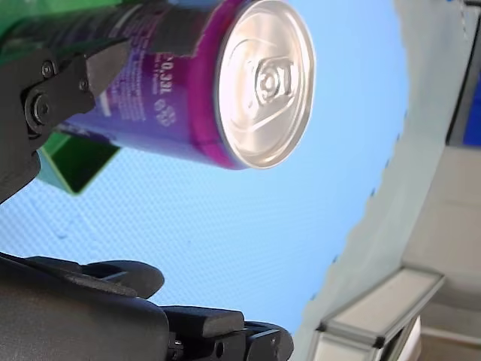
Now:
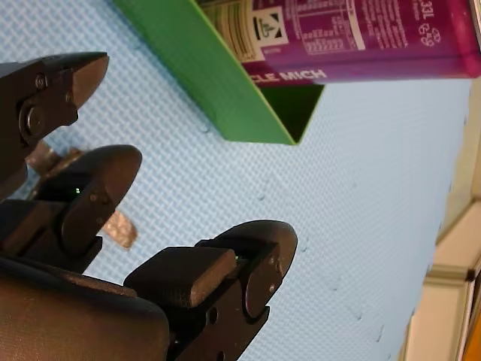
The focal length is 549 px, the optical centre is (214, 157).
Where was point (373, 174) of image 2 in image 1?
[250, 239]
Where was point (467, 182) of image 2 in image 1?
[398, 249]
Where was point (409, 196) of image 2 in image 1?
[292, 265]
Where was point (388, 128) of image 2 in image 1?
[277, 197]
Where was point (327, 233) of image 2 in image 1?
[184, 288]
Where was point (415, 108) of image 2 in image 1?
[316, 180]
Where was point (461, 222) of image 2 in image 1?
[383, 288]
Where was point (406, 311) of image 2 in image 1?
out of view
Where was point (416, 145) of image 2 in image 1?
[310, 216]
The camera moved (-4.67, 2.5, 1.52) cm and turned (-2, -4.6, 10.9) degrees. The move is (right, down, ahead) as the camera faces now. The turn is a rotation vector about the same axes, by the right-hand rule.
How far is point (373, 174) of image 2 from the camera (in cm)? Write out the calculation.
In image 1: (250, 239)
Lens distortion: too large to triangulate
Depth by eye ≈ 37.1 cm
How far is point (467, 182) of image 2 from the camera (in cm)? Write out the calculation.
In image 1: (398, 249)
Lens distortion: too large to triangulate
Depth by eye ≈ 124.0 cm
